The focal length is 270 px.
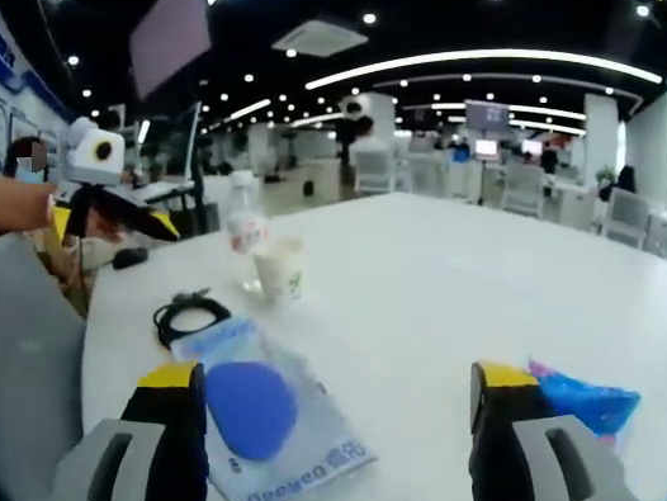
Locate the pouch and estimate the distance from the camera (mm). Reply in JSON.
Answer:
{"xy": [259, 420], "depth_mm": 176}

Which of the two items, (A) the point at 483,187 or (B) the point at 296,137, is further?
(B) the point at 296,137

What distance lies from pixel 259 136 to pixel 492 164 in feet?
13.525

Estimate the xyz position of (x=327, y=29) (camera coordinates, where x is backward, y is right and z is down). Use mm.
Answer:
(-2386, -72, -2598)

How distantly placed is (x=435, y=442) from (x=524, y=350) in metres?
0.160

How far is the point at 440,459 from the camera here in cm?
14.2

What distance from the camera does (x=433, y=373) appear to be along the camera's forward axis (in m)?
0.229

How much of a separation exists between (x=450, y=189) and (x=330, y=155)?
8.489 ft

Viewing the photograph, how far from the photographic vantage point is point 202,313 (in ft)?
1.109

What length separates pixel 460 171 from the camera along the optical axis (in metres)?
3.160

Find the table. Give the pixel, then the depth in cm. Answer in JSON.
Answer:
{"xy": [457, 269], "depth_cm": 44.2}

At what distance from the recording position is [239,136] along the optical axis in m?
4.618

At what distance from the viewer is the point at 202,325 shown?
1.026 ft

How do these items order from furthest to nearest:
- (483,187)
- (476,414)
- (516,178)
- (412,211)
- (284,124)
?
(284,124), (483,187), (516,178), (412,211), (476,414)

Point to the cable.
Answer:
(185, 317)

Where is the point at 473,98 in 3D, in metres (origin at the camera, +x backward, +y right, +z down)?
(-4.346, 2.871, -3.130)

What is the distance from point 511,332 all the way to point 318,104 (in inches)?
221.33

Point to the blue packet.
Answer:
[583, 400]

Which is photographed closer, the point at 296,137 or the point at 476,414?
the point at 476,414

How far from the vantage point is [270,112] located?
4.834 meters

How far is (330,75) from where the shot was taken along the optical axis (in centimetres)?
436.1
